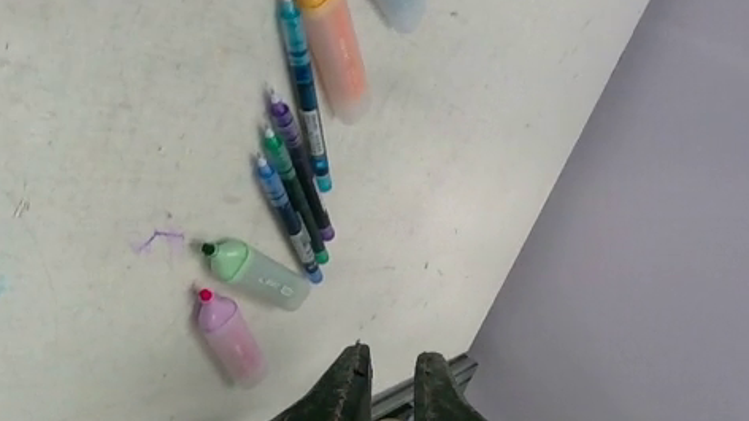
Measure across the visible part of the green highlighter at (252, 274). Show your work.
Physical size ≈ 2.2 cm
Endpoints: (244, 291), (262, 255)
Size in pixels = √((262 − 244)² + (291 − 255)²) = 40 px
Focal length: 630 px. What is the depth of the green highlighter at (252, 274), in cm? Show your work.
Distance from the camera = focal length × physical size / size in pixels = 630 × 2.2 / 40 = 34.6 cm
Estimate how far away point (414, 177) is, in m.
0.457
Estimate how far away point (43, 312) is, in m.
0.248
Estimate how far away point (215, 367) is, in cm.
37.2
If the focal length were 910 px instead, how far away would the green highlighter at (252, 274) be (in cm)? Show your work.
Distance from the camera = focal length × physical size / size in pixels = 910 × 2.2 / 40 = 50.1 cm
